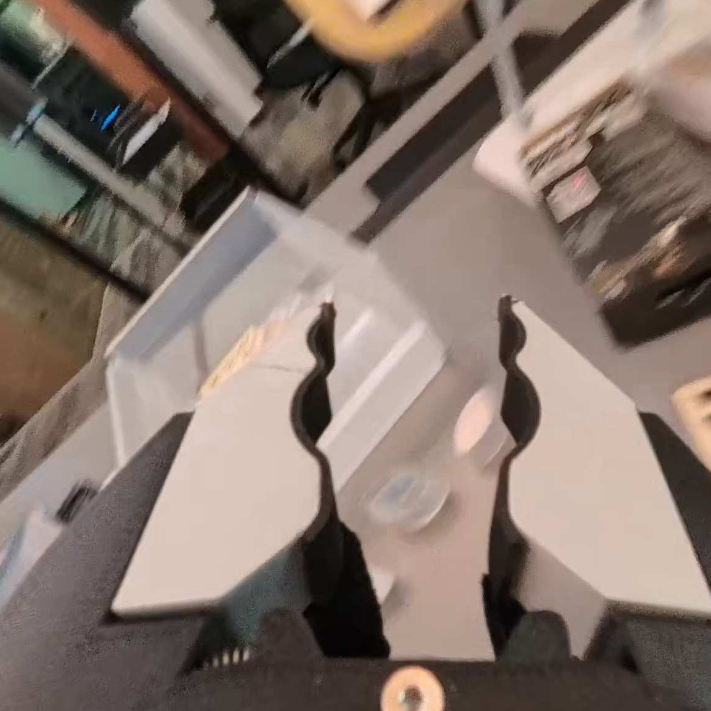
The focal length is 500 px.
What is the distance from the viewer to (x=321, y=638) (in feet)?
0.930

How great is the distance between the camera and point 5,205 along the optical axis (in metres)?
1.548

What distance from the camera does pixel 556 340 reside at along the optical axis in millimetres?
108

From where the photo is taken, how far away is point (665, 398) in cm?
23.9

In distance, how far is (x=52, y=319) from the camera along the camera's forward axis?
10.552 ft

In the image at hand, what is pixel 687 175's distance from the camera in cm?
26.6

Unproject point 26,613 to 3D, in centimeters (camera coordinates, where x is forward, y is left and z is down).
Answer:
(6.6, 3.9, 3.2)

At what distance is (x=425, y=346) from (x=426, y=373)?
0.029 metres

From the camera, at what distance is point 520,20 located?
563 mm

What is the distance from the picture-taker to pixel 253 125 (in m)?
3.858

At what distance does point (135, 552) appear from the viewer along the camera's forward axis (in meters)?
0.072

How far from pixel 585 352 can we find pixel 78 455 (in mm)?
650

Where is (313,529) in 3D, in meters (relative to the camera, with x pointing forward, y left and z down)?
(0.072, 0.005, 0.025)

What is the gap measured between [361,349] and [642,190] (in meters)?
0.241

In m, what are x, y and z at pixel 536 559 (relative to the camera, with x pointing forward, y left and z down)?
(0.065, -0.025, 0.028)
